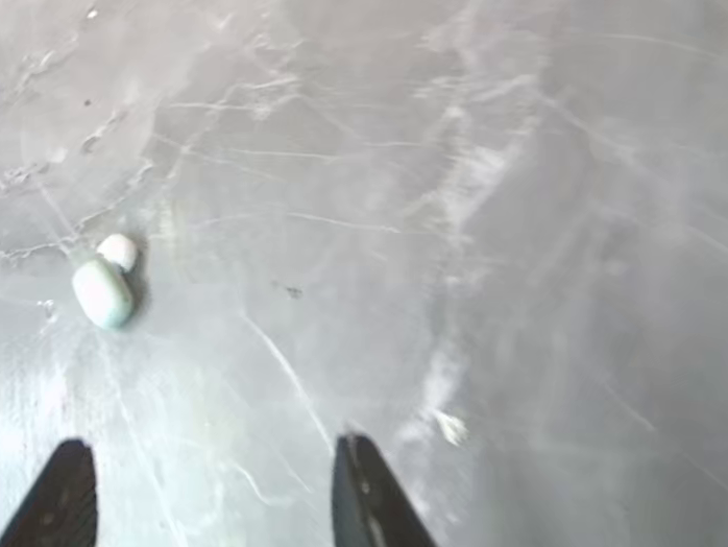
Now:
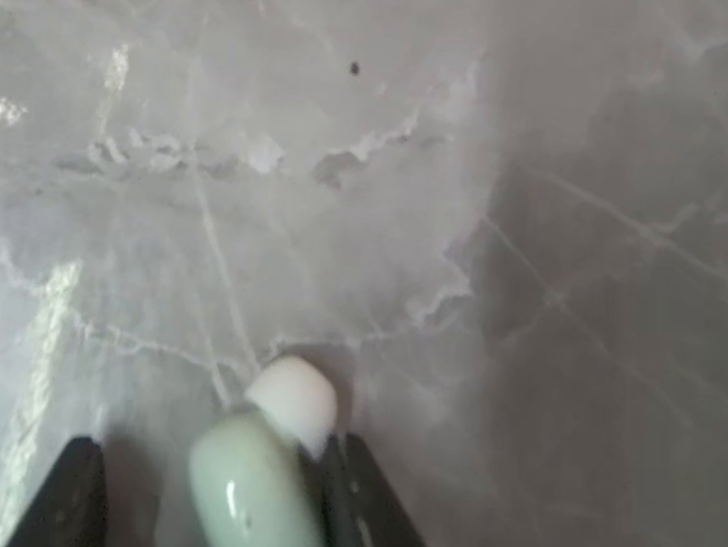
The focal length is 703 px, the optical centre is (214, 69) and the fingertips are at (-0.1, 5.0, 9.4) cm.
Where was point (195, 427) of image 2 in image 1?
[68, 271]
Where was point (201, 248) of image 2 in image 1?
[44, 203]
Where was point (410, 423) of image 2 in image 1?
[140, 224]
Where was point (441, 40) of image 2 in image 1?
[120, 73]
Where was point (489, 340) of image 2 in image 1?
[163, 179]
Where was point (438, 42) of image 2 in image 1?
[119, 75]
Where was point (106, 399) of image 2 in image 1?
[24, 276]
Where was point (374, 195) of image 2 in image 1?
[107, 147]
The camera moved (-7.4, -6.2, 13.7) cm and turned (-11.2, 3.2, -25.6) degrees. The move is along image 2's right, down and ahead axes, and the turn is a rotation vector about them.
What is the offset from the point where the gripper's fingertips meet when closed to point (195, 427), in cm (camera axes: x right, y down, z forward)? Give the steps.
Match in image 1: (68, 271)
Lens distortion: small
Without the rotation = (68, 271) rotated by (11.2, -3.2, 25.6) degrees = (-11, 45)
Disparity in y = 45 - 427 = -382 px
Pixels from centre = 45 - 69 = -24 px
Depth = (focal length · move down - pixels from centre · move ahead) / disparity = (703 · (-6.2) - (-24) · 13.7) / (-382) = (-4358.6 - (-328.8)) / (-382) = -4029.8 / (-382) = 10.5 cm
Right of the camera ≈ -0.3 cm
Down from the camera ≈ 5.0 cm
Offset = (right, down, depth) - fingertips = (-0.3, 5.0, 10.5) - (-0.1, 5.0, 9.4) = (-0.2, 0.0, 1.1) cm
Between the fingers? maybe
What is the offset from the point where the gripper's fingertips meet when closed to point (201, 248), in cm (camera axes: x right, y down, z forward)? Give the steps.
Match in image 1: (44, 203)
Lens distortion: small
Without the rotation = (44, 203) rotated by (11.2, -3.2, 25.6) degrees = (-7, -26)
Disparity in y = -26 - 248 = -274 px
Pixels from centre = -26 - 69 = -95 px
Depth = (focal length · move down - pixels from centre · move ahead) / disparity = (703 · (-6.2) - (-95) · 13.7) / (-274) = (-4358.6 - (-1301.5)) / (-274) = -3057.1 / (-274) = 11.2 cm
Right of the camera ≈ -0.2 cm
Down from the camera ≈ 2.7 cm
Offset = (right, down, depth) - fingertips = (-0.2, 2.7, 11.2) - (-0.1, 5.0, 9.4) = (-0.1, -2.3, 1.8) cm
Between the fingers? no
